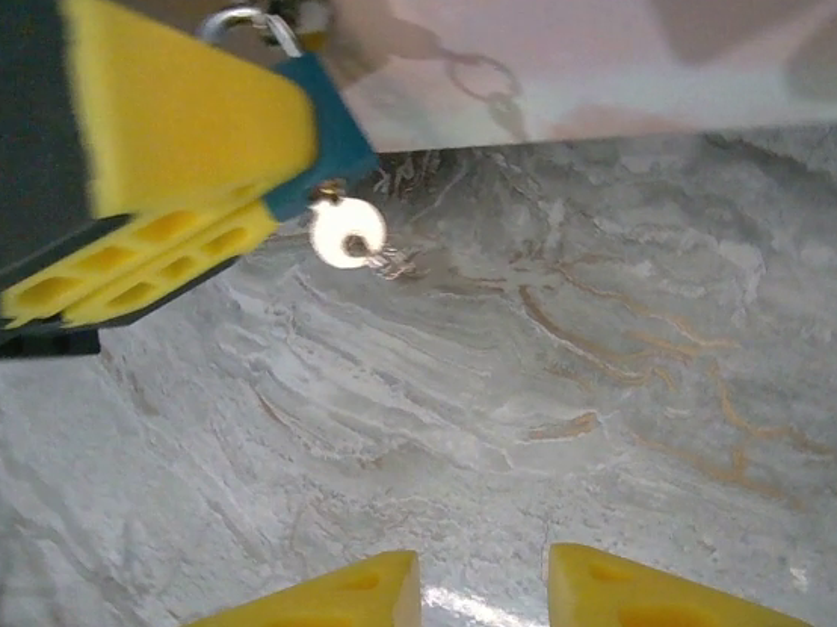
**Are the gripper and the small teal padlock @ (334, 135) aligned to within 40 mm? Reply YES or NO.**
NO.

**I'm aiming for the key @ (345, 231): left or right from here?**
left

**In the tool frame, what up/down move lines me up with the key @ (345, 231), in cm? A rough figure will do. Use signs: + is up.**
4

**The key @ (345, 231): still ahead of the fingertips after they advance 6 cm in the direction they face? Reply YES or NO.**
NO.

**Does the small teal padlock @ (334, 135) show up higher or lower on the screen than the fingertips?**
Higher.

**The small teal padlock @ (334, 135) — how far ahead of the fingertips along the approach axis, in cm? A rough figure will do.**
5

